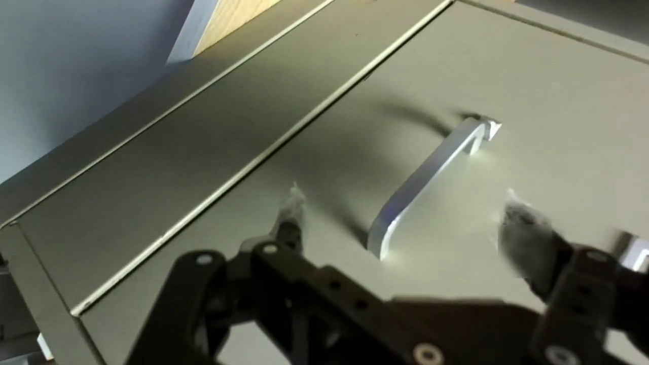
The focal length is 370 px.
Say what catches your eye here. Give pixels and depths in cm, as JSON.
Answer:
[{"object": "handle", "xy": [429, 174], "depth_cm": 18.3}]

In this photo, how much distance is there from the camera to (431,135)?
0.783 ft

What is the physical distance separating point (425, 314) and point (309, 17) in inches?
11.58

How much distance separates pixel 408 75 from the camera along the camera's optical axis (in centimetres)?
27.2

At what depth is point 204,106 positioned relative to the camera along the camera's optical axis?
0.916 ft

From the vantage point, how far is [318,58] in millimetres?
292

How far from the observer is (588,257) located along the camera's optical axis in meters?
0.108

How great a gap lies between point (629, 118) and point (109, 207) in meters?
0.328

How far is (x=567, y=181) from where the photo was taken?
21.0 cm

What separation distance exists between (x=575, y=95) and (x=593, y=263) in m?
0.183

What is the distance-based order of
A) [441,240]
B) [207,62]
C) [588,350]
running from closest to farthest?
[588,350], [441,240], [207,62]

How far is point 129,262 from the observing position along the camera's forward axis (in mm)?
213

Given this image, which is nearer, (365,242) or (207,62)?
(365,242)

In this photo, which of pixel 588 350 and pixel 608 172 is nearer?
pixel 588 350

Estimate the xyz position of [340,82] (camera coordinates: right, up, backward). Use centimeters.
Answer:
(1.1, 7.4, -27.4)

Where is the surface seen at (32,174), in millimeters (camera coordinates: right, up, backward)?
(-207, 6, -263)

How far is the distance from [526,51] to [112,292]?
1.027ft

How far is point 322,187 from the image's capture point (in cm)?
22.7
